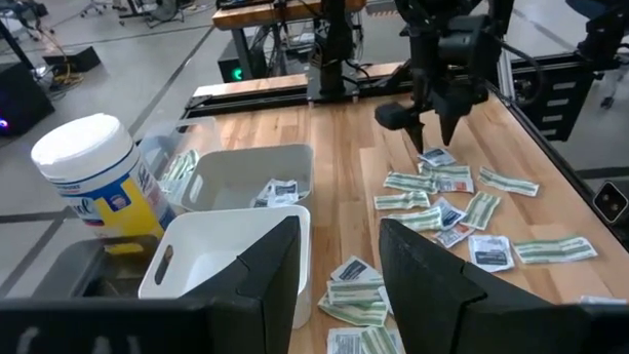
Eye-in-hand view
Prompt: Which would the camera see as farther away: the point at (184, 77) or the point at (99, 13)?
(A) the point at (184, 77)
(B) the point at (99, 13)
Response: B

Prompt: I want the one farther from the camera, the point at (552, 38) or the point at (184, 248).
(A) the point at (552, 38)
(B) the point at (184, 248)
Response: A

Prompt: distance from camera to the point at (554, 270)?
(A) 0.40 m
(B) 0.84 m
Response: A

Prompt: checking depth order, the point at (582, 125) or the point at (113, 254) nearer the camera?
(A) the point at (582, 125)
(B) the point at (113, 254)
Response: B

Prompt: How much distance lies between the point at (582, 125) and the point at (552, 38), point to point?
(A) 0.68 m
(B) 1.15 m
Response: B

